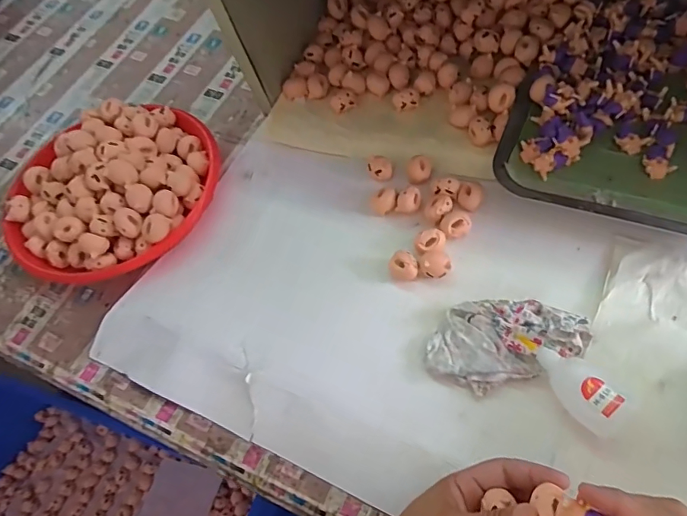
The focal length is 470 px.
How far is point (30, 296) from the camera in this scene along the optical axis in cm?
54.7

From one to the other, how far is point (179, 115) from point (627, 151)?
50.0cm

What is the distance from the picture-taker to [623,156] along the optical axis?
44.9 centimetres

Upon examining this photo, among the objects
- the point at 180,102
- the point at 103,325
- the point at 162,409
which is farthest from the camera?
the point at 180,102

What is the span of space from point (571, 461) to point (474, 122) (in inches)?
13.37

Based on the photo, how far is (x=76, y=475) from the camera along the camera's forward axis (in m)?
1.007

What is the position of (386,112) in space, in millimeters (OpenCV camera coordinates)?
(52, -165, 548)

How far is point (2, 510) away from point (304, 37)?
1100 millimetres

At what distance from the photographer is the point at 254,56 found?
54.5 centimetres

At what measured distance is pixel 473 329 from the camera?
403 millimetres

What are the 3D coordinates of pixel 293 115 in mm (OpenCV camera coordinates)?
(-56, -166, 579)

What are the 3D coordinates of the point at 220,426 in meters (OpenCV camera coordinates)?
(-0.107, 0.150, 0.425)

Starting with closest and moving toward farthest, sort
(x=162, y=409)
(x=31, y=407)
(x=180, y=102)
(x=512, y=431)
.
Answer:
(x=512, y=431), (x=162, y=409), (x=180, y=102), (x=31, y=407)

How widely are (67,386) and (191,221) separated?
20.1 cm

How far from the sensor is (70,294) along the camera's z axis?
53.7 cm

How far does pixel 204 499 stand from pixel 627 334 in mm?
826

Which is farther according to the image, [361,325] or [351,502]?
[361,325]

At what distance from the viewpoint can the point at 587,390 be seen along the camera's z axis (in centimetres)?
33.8

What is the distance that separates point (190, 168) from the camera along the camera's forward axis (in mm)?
562

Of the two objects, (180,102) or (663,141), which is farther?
(180,102)

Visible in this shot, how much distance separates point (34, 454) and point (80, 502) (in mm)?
185

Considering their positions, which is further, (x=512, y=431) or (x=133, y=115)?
(x=133, y=115)

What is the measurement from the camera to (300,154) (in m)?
0.557
